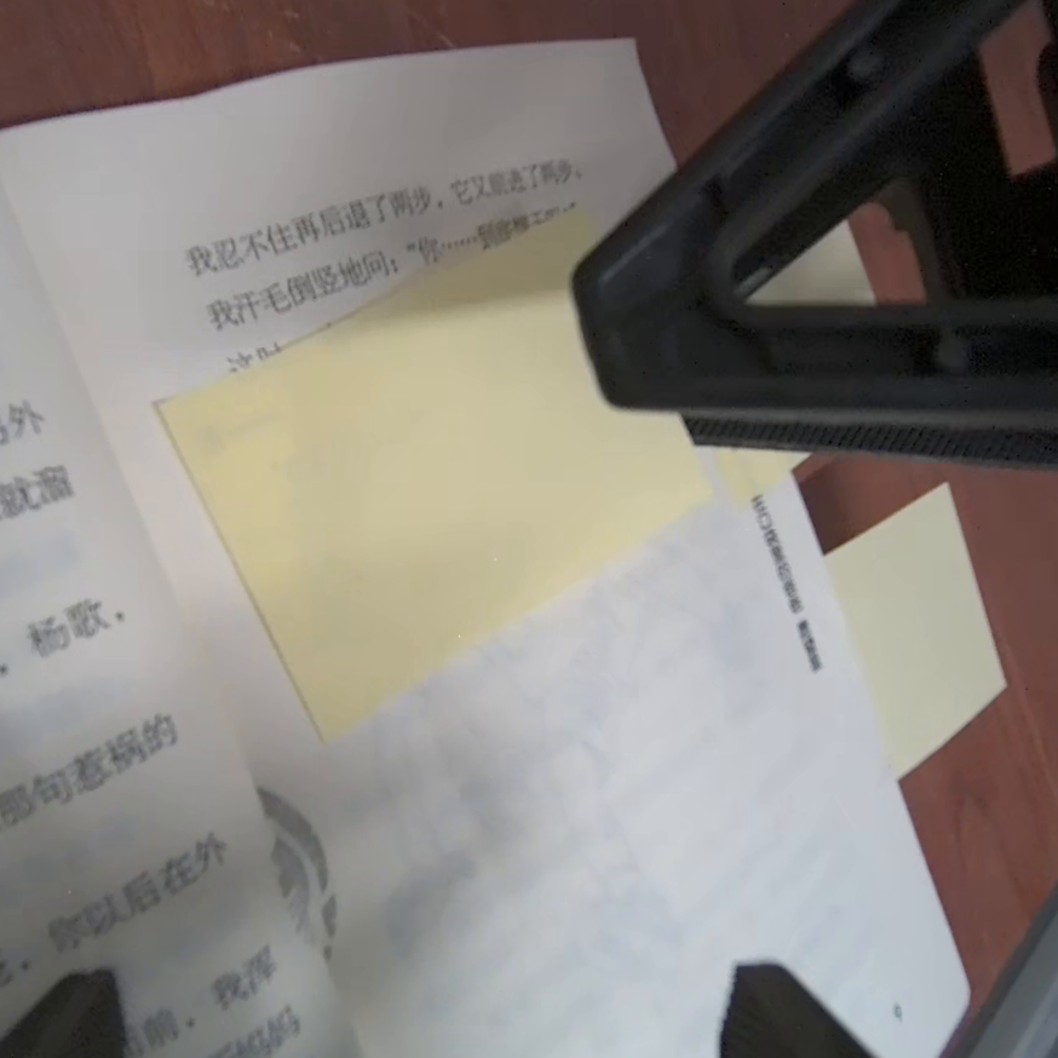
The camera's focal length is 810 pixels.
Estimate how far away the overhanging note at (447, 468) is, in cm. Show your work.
Physical span ~ 5.8 cm
Edges: (370, 307), (519, 617)
Span in pixels = sqrt((519 - 370)**2 + (617 - 307)**2) = 344 px
Distance = focal length * physical span / span in pixels = 810 * 5.8 / 344 = 13.7 cm
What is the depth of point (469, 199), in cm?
15.7
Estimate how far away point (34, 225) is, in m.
0.12
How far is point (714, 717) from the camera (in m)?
0.17
